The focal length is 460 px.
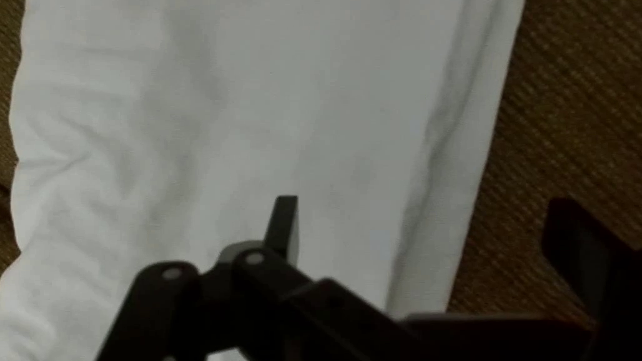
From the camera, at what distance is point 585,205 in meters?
0.179

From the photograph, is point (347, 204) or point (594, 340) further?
point (347, 204)

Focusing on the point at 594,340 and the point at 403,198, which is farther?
the point at 403,198

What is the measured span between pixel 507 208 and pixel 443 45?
0.234 ft

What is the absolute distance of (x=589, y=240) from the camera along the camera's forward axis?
0.131 meters

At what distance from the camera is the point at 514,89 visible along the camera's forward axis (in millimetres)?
177

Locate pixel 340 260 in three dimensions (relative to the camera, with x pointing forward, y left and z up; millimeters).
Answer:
(190, -8, -33)

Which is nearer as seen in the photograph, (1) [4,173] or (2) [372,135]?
(2) [372,135]

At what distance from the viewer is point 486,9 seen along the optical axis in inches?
6.46

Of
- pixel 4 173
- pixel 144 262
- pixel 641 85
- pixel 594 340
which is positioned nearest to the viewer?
pixel 594 340

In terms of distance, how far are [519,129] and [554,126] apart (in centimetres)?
1.3

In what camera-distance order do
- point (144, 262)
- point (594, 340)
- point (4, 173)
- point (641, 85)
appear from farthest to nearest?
point (4, 173), point (144, 262), point (641, 85), point (594, 340)

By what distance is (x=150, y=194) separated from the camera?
0.198 m

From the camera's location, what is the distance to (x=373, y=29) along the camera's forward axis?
6.80 inches

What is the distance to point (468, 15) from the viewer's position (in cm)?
16.5

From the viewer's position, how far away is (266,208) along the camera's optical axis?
0.634 ft

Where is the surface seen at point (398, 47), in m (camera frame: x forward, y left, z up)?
(0.172, -0.029, 0.051)

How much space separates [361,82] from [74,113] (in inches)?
4.75

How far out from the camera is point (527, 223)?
7.27 inches

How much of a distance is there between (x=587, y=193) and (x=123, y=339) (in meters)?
0.170

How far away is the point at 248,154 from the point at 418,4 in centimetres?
8.9

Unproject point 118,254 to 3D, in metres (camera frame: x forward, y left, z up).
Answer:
(0.203, 0.088, -0.032)

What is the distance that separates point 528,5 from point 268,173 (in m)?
0.121
